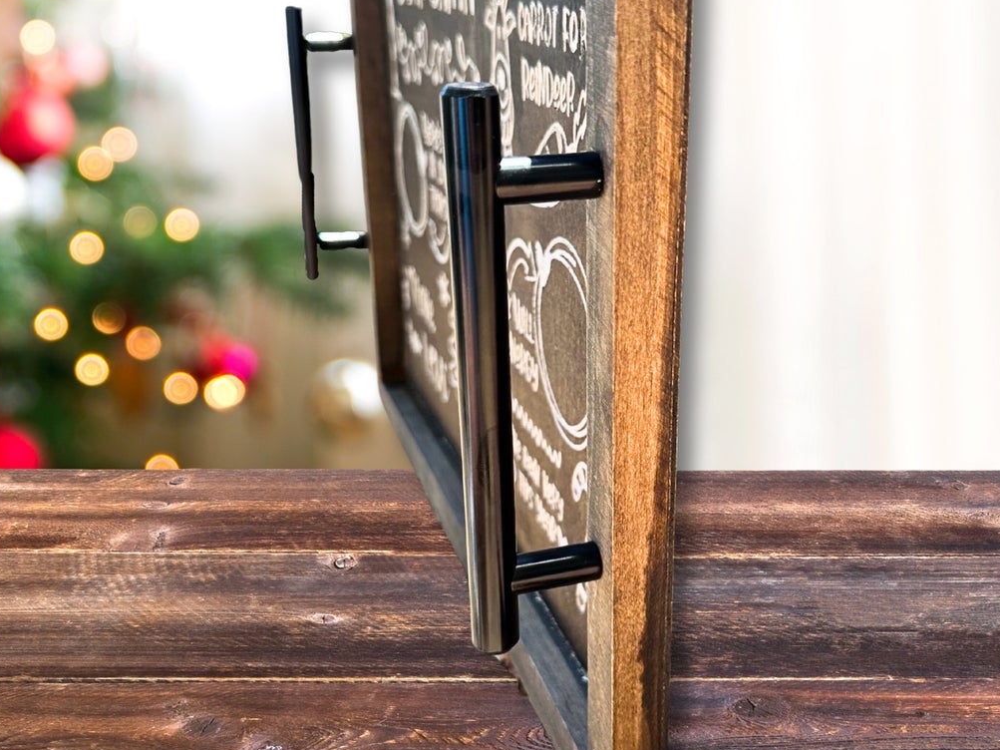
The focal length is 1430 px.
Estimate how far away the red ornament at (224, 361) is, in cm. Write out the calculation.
Endpoints: (197, 359), (258, 359)
Actual span ≈ 9.0 cm
Apparent span = 258 − 197 = 61 px
Depth = focal length × actual span ÷ apparent span = 1430 × 9.0 ÷ 61 = 211.0 cm
